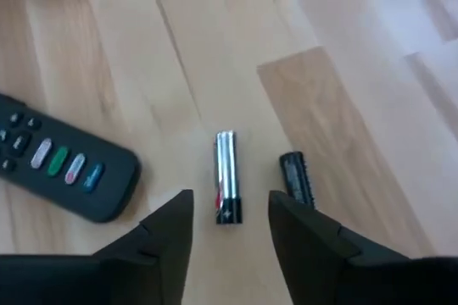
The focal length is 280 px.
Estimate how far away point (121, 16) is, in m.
0.186
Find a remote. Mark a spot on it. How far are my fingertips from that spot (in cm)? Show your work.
Where the fingertips would meet: pixel (233, 203), depth ~ 11.0 cm
Remote: pixel (28, 158), depth ~ 14.1 cm
Ahead = object depth - fingertip depth = 14.1 - 11.0 = 3.1 cm
Right of the fingertips ~ -10.3 cm
Down from the fingertips ~ -1.8 cm
Total distance = sqrt(ahead**2 + right**2 + down**2) = sqrt(3.1**2 + (-10.3)**2 + (-1.8)**2) = 10.9 cm
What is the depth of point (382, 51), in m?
0.174
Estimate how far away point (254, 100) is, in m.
0.167
